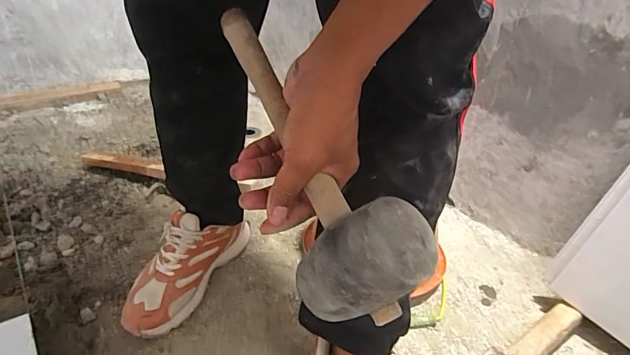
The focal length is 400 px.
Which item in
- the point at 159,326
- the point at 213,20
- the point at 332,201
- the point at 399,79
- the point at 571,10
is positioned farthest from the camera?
the point at 571,10

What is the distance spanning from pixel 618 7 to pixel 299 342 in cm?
73.1

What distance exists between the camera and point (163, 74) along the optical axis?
515 mm

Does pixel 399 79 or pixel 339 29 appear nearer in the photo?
pixel 339 29

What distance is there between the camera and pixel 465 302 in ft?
2.38

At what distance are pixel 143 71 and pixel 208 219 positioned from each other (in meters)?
1.25

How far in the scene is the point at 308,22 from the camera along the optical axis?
123.8cm

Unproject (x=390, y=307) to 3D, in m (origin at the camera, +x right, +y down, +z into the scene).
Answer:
(0.054, 0.094, 0.289)

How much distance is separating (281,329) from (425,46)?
1.629 ft

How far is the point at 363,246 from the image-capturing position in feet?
0.85

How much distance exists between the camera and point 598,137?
0.70m

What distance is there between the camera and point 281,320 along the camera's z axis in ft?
2.18

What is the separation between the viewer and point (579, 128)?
71.8cm

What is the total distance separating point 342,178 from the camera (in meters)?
0.34

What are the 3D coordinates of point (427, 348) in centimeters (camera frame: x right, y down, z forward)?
(17.8, 27.0, 63.3)

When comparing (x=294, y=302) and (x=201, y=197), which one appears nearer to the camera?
(x=201, y=197)

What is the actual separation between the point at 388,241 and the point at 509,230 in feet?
2.38

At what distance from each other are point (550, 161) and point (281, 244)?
0.55 meters

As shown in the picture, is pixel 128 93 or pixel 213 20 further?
pixel 128 93

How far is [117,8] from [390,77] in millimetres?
1505

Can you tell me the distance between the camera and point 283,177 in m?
0.32

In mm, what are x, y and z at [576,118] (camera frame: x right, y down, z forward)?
(468, -105, 719)

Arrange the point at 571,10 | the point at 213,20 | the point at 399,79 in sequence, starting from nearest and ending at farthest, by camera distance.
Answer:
the point at 399,79, the point at 213,20, the point at 571,10
